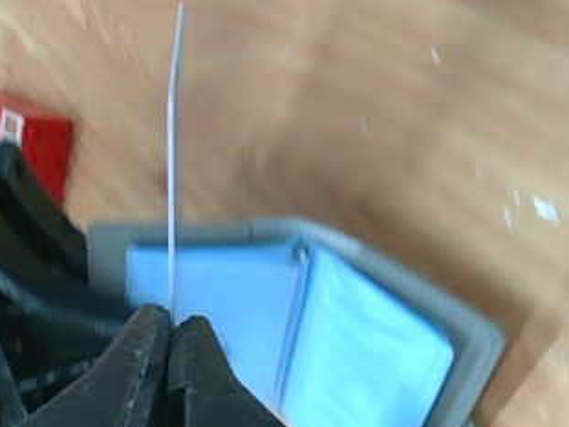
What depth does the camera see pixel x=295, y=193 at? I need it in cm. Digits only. 34.3
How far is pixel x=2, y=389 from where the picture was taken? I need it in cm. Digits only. 28.1
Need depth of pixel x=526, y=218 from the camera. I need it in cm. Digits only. 27.5
